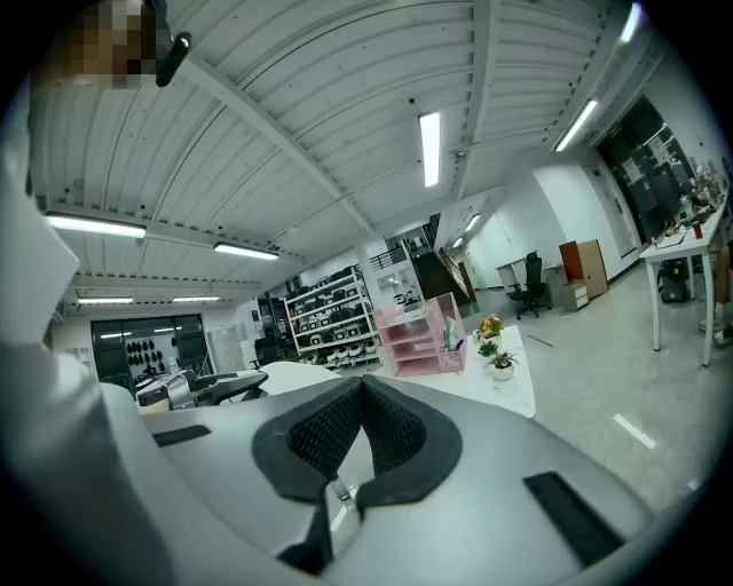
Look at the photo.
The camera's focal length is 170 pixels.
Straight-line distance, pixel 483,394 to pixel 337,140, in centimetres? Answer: 238.5 centimetres
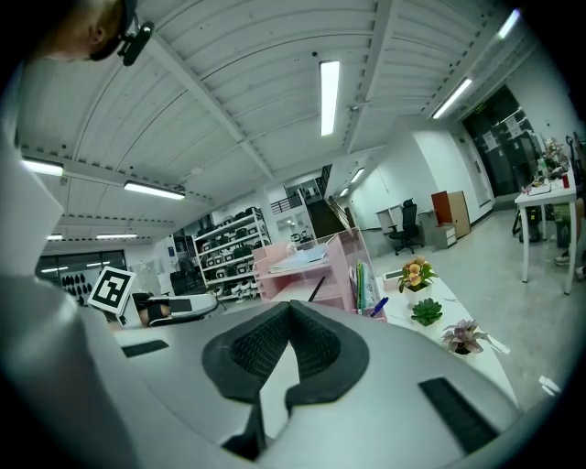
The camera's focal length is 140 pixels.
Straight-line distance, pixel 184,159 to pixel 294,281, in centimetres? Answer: 272.4 centimetres
